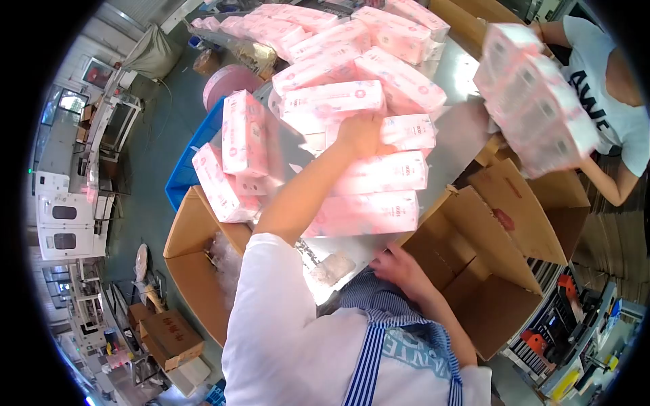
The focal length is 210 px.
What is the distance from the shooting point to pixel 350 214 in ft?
1.428

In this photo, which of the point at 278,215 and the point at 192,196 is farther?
the point at 192,196

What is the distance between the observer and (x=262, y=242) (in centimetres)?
25.7

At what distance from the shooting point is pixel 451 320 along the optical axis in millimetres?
321

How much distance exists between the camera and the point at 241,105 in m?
0.488

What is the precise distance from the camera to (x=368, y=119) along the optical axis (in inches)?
16.08

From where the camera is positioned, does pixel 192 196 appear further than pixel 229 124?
Yes

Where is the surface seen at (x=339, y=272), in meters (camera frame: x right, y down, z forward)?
(-0.014, 0.171, 0.564)

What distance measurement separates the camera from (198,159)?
1.650 feet

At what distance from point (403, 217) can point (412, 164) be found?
0.380 feet

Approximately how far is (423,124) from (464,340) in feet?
1.536

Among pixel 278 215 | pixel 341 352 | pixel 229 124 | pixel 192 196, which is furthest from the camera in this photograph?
pixel 192 196

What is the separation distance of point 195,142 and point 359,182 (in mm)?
1215

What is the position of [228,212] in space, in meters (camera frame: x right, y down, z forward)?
(-0.300, 0.003, 0.482)

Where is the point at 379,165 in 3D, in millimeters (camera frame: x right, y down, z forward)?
(73, -96, 430)

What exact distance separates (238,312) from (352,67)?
610mm

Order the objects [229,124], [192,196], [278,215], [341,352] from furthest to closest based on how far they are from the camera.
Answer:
[192,196] → [229,124] → [278,215] → [341,352]

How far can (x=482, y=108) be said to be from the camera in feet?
1.606

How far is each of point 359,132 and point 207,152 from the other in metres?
0.443

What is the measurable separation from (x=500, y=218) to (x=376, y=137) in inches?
22.30

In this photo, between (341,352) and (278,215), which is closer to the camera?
(341,352)

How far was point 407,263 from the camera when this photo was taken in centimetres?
37.8

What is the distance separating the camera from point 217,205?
48.4cm
